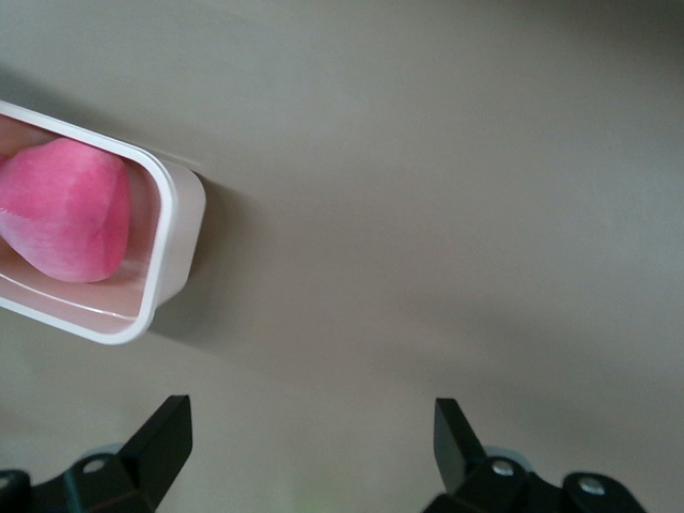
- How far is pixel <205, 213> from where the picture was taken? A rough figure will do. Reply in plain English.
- The camera is separated from pixel <205, 213> by 59 cm.
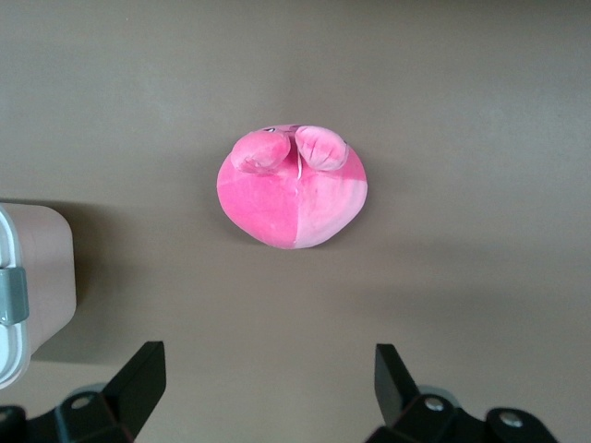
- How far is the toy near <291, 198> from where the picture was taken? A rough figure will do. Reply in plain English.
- The camera is separated from the toy near <291, 198> by 37 cm.
